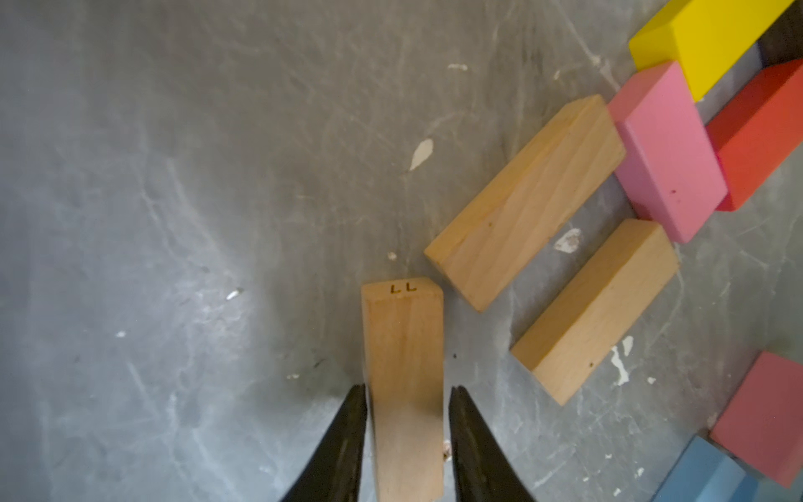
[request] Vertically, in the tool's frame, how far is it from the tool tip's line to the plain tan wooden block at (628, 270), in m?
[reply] 0.029 metres up.
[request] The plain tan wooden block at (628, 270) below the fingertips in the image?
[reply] No.
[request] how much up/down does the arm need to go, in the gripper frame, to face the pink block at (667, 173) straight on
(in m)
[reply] 0.062 metres up.
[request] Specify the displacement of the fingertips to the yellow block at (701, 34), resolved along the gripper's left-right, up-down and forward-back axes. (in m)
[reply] 0.104 metres to the right; 0.105 metres up; 0.056 metres forward.
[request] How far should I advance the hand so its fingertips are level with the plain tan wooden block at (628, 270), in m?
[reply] 0.031 metres.
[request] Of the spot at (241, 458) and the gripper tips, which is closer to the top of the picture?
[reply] The gripper tips.
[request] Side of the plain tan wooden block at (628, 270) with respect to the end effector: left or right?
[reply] Right.
